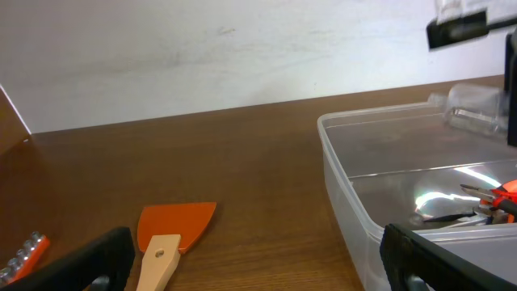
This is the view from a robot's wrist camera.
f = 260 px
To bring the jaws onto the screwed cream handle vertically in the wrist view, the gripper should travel 6.0 inches down.
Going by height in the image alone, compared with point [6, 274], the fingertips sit higher.
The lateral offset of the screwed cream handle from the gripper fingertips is 4.0 inches to the left.
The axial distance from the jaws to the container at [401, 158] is 9.4 inches.
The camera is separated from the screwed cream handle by 10.6 inches.
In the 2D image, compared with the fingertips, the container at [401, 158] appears higher.
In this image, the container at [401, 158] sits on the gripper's right.
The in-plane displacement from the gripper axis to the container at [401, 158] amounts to 7.5 inches to the right and 3.9 inches down.
